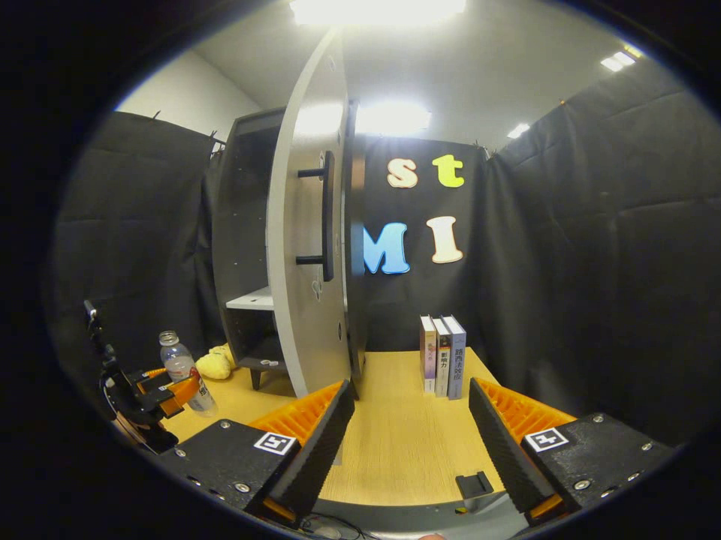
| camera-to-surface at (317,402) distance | 11.6 centimetres |
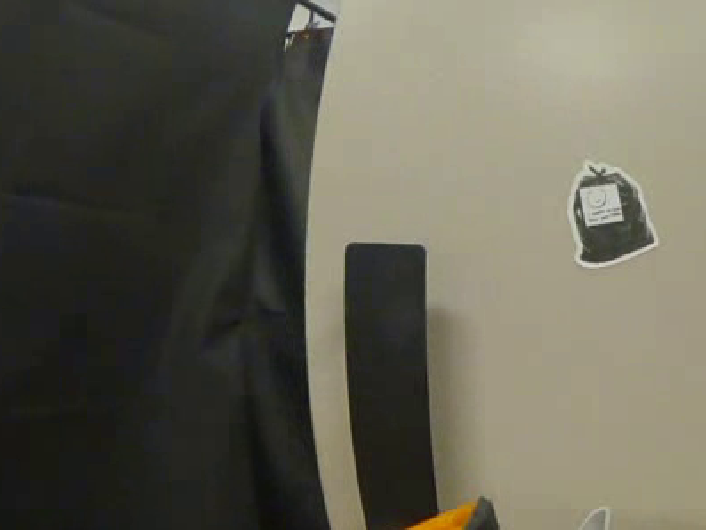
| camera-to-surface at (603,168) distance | 25.6 centimetres |
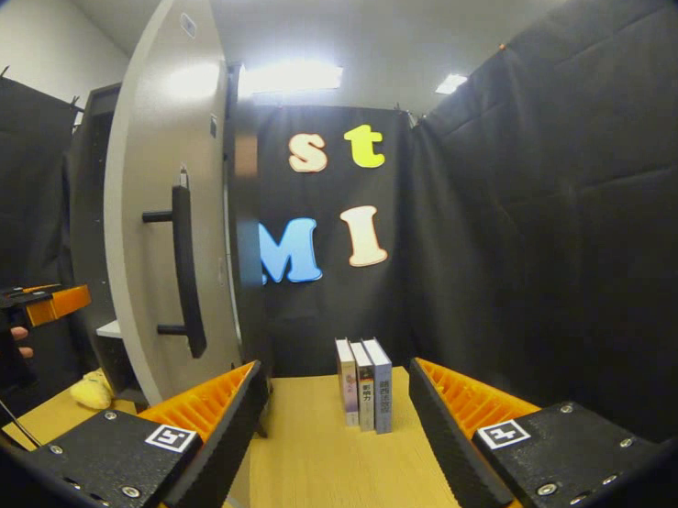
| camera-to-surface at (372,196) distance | 125.8 centimetres |
